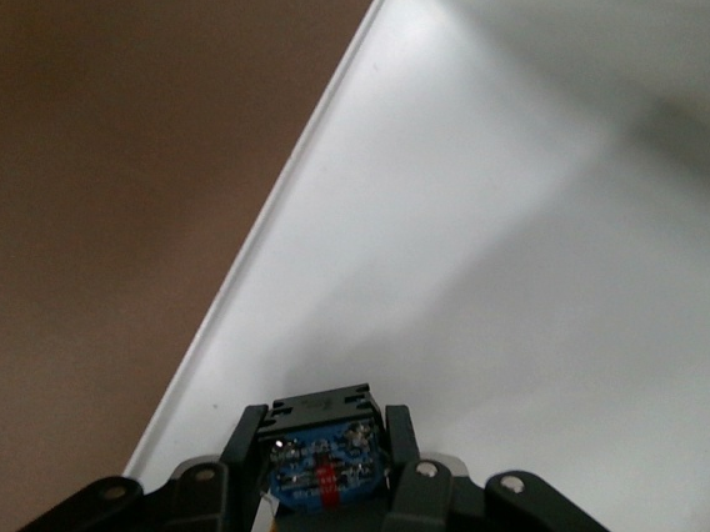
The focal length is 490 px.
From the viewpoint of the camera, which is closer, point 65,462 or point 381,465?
point 381,465

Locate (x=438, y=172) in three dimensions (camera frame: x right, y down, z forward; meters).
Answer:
(0.030, -0.034, 0.173)

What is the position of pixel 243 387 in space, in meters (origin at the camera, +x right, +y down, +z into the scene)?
(-0.042, 0.046, 0.182)

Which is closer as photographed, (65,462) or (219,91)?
(219,91)

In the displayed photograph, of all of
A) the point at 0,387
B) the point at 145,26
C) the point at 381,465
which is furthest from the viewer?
the point at 0,387

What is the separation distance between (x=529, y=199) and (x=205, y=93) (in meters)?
0.21

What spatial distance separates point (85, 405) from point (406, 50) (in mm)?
295

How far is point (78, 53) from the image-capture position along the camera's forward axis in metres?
0.29

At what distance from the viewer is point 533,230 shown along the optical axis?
176mm

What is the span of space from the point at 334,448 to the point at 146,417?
0.748 feet

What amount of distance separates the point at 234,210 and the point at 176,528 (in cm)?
23.2

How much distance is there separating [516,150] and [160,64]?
0.751ft

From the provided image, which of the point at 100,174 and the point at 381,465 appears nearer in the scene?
the point at 381,465

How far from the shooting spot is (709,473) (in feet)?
0.61

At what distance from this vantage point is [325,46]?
29.5 centimetres

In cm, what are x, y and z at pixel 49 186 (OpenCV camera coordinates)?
(-19.1, -5.0, 29.9)

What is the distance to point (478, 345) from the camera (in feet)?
0.59

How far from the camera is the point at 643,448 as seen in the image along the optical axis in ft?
0.61

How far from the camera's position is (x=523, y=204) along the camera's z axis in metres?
0.17

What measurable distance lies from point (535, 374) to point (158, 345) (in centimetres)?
23.4

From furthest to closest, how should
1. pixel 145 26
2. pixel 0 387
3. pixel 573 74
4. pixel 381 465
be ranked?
pixel 0 387 > pixel 145 26 > pixel 573 74 > pixel 381 465

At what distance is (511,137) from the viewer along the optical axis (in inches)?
6.77

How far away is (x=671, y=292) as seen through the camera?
0.18 meters
